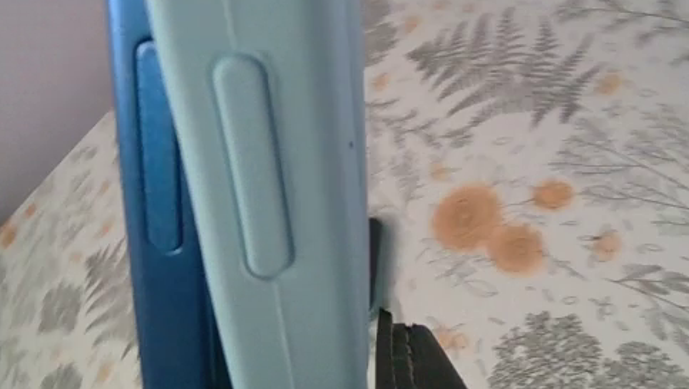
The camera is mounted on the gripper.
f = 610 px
(1) Tell me whether the spot at (x=431, y=100) is closer to the camera than the spot at (x=7, y=215).
Options: Yes | No
Solution: Yes
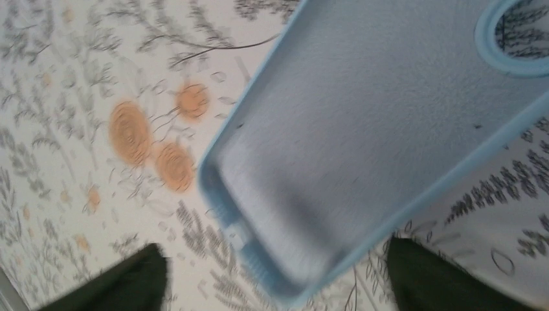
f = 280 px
(2) Tell me whether the spot at (x=25, y=161) is closer to the camera than the spot at (x=361, y=50).
Options: No | Yes
Solution: No
